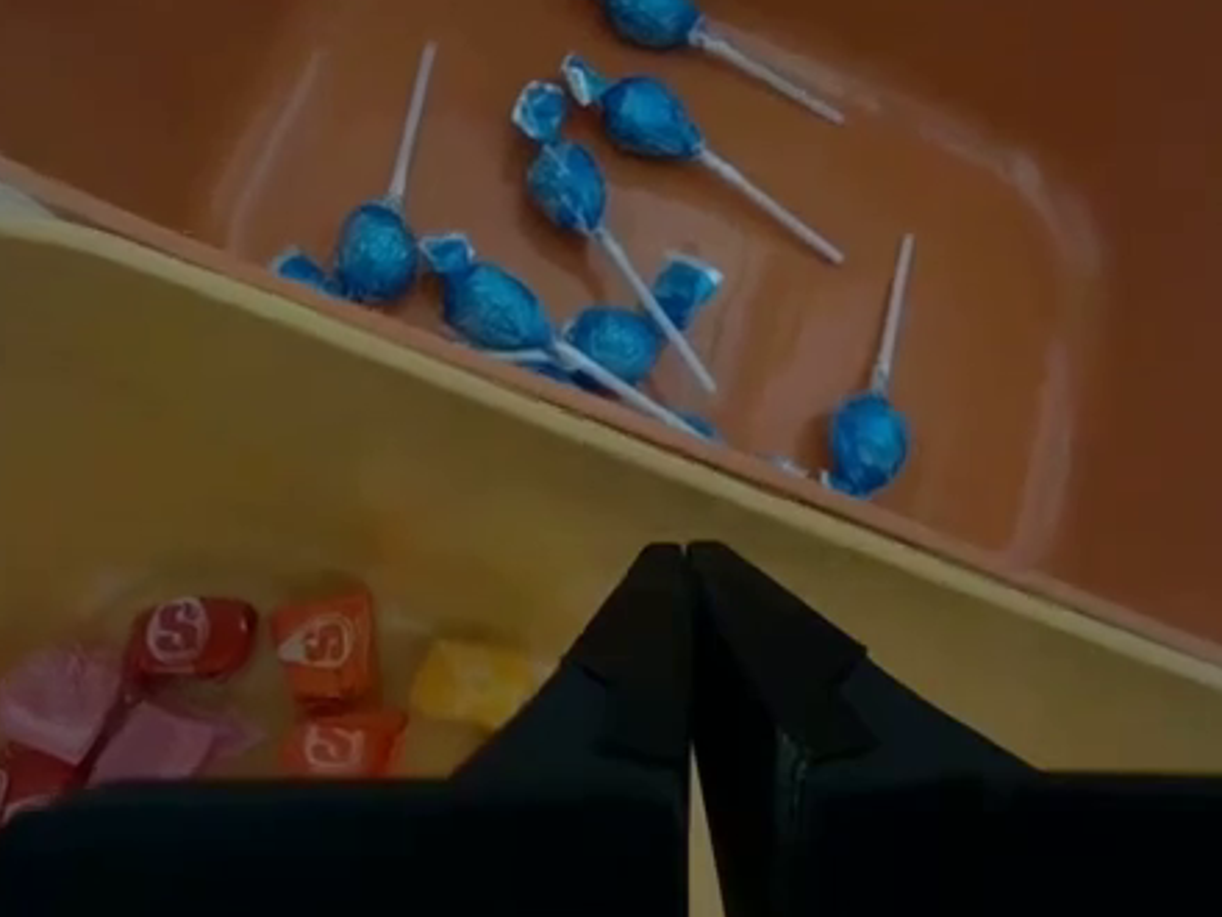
**Moving sideways at a steady speed, the orange bin near (1153, 131) would exit the picture quickest by heading which way, left or right?**
right

**If a marble started at the orange bin near (1153, 131) and rolled straight toward the right edge of the photo, would it cross the photo's centre line?**
no

